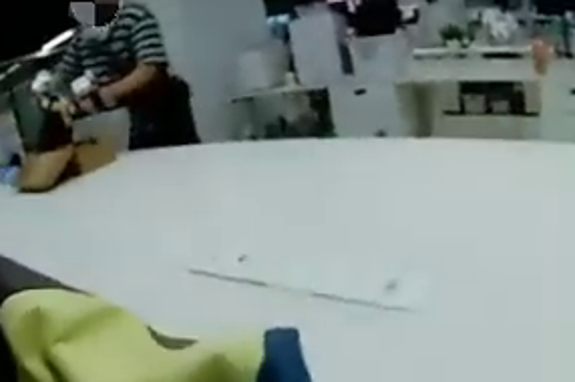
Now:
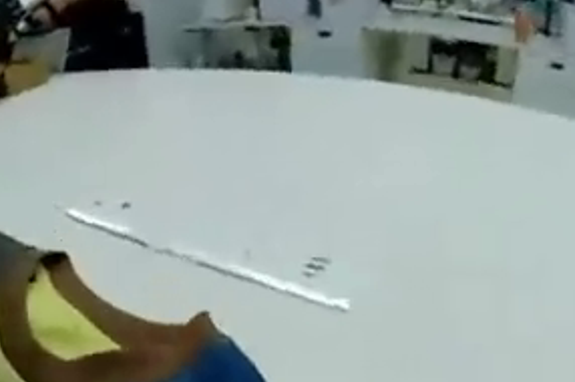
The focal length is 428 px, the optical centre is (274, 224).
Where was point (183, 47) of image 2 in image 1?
[231, 118]
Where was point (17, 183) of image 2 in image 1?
[132, 249]
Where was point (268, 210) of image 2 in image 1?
[348, 252]
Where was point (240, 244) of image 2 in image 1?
[333, 278]
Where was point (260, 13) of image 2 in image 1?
[298, 77]
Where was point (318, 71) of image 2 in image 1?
[362, 129]
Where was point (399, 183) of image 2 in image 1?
[441, 223]
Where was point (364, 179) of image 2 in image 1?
[415, 223]
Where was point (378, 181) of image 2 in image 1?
[426, 223]
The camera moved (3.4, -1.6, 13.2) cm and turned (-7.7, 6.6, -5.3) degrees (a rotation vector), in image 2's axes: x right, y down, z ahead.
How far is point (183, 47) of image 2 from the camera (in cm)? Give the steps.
Same point in image 1: (231, 118)
Lens distortion: too large to triangulate
Depth ≈ 265.5 cm
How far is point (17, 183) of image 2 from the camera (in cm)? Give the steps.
Same point in image 1: (132, 249)
Lens distortion: too large to triangulate
Depth ≈ 45.7 cm
